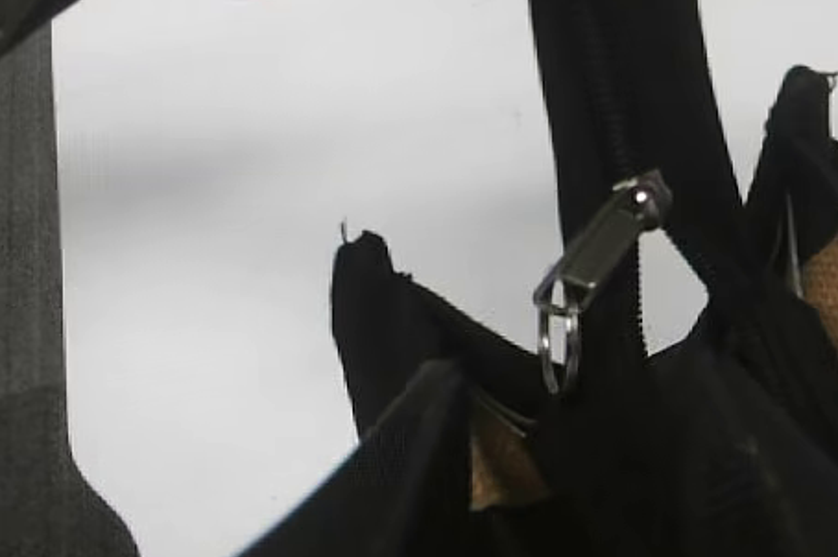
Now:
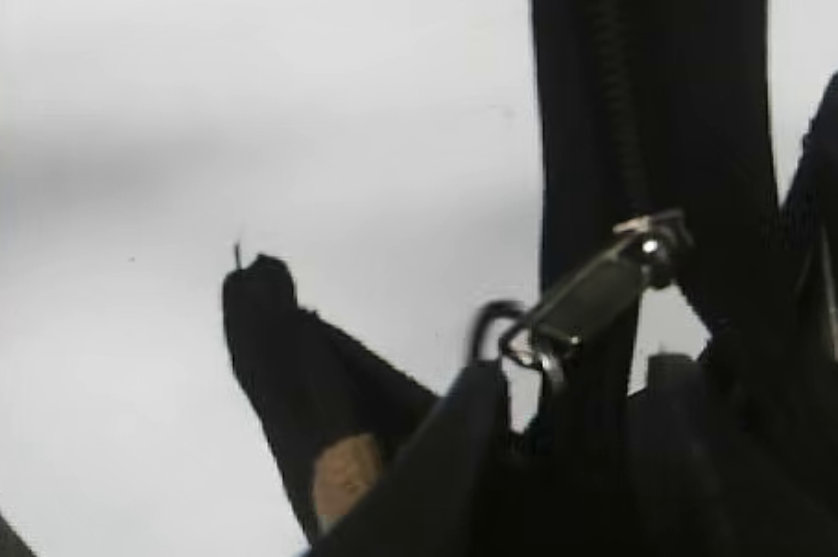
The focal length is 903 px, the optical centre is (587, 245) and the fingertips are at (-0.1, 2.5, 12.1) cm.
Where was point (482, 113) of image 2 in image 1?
[498, 114]
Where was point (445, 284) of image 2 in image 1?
[474, 268]
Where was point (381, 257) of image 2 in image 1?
[418, 244]
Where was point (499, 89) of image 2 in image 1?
[509, 94]
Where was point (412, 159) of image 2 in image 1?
[440, 157]
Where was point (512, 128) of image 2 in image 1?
[521, 126]
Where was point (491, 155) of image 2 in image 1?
[507, 151]
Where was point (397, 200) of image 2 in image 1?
[430, 194]
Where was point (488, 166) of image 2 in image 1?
[505, 161]
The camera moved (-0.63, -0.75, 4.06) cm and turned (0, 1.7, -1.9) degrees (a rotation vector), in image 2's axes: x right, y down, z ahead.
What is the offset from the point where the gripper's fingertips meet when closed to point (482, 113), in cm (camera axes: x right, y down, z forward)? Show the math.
Same point in image 1: (498, 114)
Lens distortion: small
Without the rotation = (498, 114) rotated by (0, -1.7, 1.9) degrees = (475, 110)
Parallax in x = 475 - 482 = -7 px, too small to triangulate
Depth by eye ~ 36.3 cm
Right of the camera = (x - centre x) * depth / focal length = (482 - 587) * 36.3 / 903 = -4.2 cm
Down from the camera = (y - centre y) * depth / focal length = (113 - 245) * 36.3 / 903 = -5.3 cm
From the fingertips = (right, down, depth) - fingertips = (-4.2, -5.3, 36.3) - (-0.1, 2.5, 12.1) = (-4.1, -7.8, 24.2) cm
Between the fingers? no
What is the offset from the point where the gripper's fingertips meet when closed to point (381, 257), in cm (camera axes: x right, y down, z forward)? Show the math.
Same point in image 1: (418, 244)
Lens distortion: small
Without the rotation = (418, 244) rotated by (0, -1.7, 1.9) degrees = (390, 238)
Parallax in y = 238 - 257 = -19 px
Pixels from centre = 238 - 245 = -7 px
Depth = (focal length * move down - pixels from centre * move ahead) / parallax = (903 * (-0.75) - (-7) * 4.06) / (-19) = (-677.25 - (-28.42)) / (-19) = -648.83 / (-19) = 34.1 cm
Right of the camera = (x - centre x) * depth / focal length = (381 - 587) * 34.1 / 903 = -7.8 cm
Down from the camera = (y - centre y) * depth / focal length = (257 - 245) * 34.1 / 903 = 0.5 cm
From the fingertips = (right, down, depth) - fingertips = (-7.8, 0.5, 34.1) - (-0.1, 2.5, 12.1) = (-7.7, -2.0, 22.0) cm
Between the fingers? no
